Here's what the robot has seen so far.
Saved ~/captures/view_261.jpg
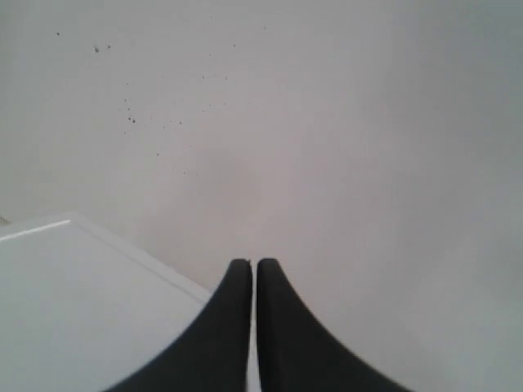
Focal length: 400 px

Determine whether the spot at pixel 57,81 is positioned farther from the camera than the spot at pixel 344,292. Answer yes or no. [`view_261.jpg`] yes
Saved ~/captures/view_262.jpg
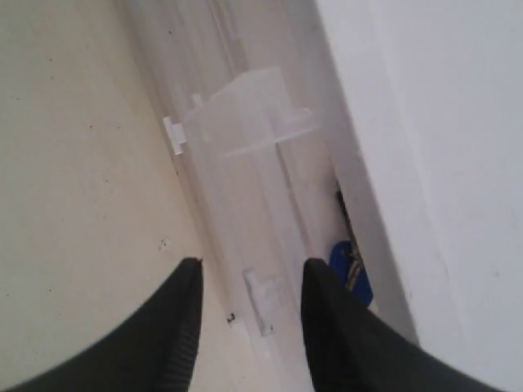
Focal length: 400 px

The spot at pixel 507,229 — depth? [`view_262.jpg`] 0.161 m
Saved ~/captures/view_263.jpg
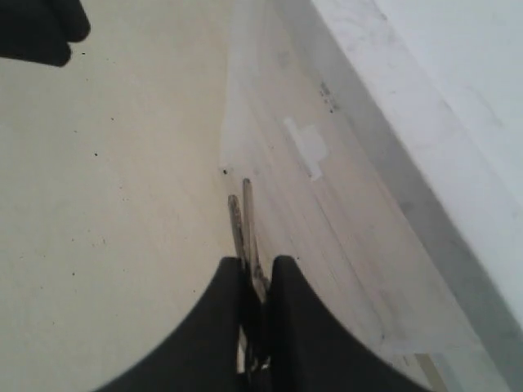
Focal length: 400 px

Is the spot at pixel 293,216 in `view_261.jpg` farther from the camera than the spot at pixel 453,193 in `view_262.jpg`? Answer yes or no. yes
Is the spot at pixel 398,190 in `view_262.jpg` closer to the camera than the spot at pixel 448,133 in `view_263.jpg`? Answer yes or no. no
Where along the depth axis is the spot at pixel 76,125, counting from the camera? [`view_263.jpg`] 0.362 m
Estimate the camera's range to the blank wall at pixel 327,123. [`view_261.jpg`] 0.555 m
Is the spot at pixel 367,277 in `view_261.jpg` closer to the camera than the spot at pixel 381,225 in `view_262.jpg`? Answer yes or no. no
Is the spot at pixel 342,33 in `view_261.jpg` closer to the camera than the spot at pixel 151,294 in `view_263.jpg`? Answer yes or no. no
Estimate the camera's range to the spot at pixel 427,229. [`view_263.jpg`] 0.111 m
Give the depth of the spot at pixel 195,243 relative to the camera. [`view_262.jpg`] 0.344 m
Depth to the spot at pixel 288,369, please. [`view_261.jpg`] 0.065 m
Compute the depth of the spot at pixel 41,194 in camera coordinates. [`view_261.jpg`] 0.787 m
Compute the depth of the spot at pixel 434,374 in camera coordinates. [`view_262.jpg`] 0.065 m
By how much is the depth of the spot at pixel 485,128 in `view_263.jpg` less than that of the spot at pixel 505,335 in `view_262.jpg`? 0.044 m
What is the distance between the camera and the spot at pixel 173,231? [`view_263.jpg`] 0.331 m
